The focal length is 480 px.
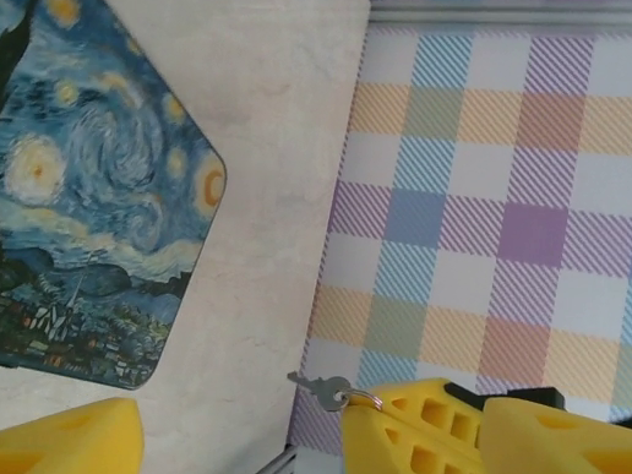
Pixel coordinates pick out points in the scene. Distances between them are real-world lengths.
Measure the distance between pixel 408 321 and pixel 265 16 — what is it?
1.635 feet

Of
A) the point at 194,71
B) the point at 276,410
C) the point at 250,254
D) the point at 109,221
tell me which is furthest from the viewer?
the point at 276,410

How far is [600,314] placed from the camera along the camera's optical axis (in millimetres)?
685

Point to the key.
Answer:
[320, 387]

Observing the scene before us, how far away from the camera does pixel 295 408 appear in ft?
2.539

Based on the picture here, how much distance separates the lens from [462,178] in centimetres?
76.5

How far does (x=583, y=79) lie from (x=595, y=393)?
46.4 centimetres

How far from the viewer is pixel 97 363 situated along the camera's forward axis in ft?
0.652

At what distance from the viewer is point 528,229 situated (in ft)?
2.387

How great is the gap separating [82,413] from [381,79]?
2.680ft

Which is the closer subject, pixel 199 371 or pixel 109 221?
pixel 109 221

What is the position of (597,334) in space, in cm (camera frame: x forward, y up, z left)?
(68.3, -13.9, -39.8)

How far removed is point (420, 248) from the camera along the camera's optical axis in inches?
30.25

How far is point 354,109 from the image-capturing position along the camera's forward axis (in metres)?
0.832

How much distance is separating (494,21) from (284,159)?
461mm

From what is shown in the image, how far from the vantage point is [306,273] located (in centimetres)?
68.5

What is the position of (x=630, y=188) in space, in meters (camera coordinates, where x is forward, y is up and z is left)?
(0.696, 0.070, -0.453)

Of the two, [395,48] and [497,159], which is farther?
[395,48]
